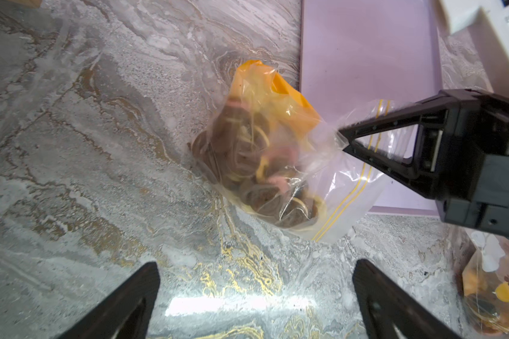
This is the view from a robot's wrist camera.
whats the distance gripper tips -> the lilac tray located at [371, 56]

14.0 in

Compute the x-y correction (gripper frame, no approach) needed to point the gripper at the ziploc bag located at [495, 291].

right by 12.4 in; down by 7.2 in

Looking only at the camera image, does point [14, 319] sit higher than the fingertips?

no

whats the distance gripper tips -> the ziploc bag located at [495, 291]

14.8 in

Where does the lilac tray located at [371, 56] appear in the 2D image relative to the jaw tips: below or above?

above

